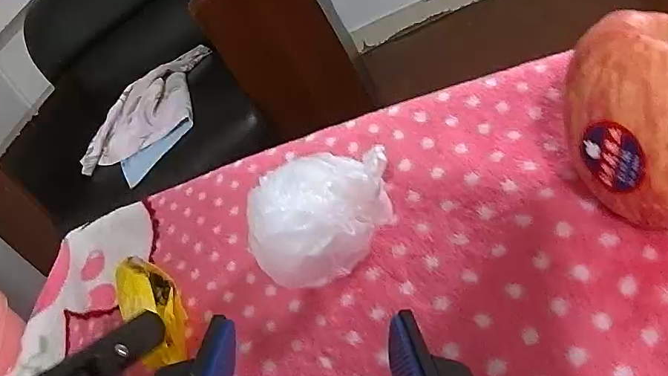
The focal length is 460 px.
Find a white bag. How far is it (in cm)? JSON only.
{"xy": [315, 212], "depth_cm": 18.5}
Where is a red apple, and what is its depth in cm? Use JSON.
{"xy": [657, 98], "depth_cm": 10.8}
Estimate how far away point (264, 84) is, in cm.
74.9
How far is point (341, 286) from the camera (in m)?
0.21
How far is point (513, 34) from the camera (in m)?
1.16
